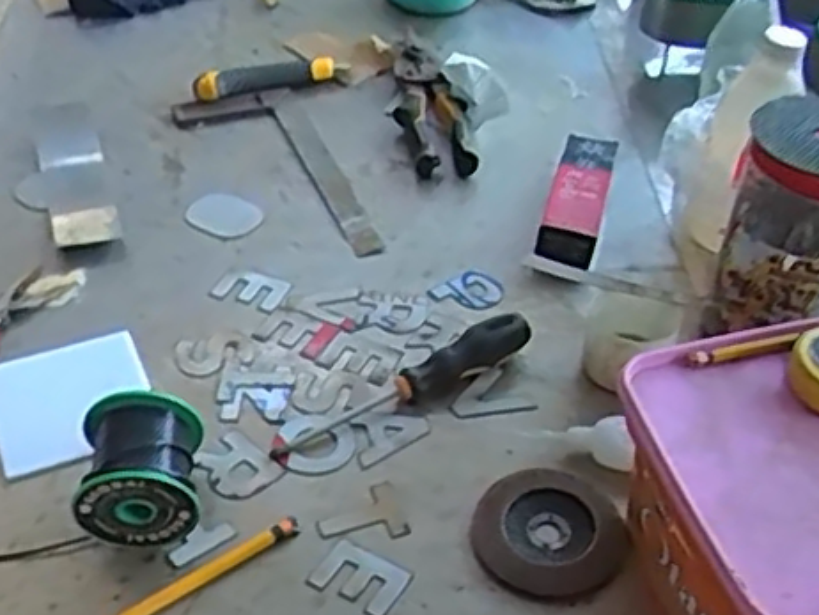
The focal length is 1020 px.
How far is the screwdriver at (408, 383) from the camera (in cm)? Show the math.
Opposite edges: (279, 460), (521, 315)
Actual size across the view ≈ 19.6 cm
Size in the image = √((521 - 279)² + (460 - 315)²) = 282 px
Distance from the camera = focal length × actual size / size in the image = 1020 × 19.6 / 282 = 70.9 cm
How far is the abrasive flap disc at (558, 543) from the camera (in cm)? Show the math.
Opposite edges: (468, 535), (628, 534)
Actual size across the view ≈ 10.1 cm
Size in the image = √((628 - 468)² + (535 - 534)²) = 160 px
Distance from the camera = focal length × actual size / size in the image = 1020 × 10.1 / 160 = 64.4 cm
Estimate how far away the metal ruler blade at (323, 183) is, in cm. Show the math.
Opposite edges: (281, 98), (373, 256)
Actual size across the view ≈ 15.8 cm
Size in the image = √((373 - 281)² + (256 - 98)²) = 183 px
Distance from the camera = focal length × actual size / size in the image = 1020 × 15.8 / 183 = 88.1 cm
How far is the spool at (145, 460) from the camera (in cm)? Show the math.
Opposite edges: (140, 390), (140, 548)
Actual size across the view ≈ 9.6 cm
Size in the image = 548 - 390 = 158 px
Distance from the camera = focal length × actual size / size in the image = 1020 × 9.6 / 158 = 62.0 cm
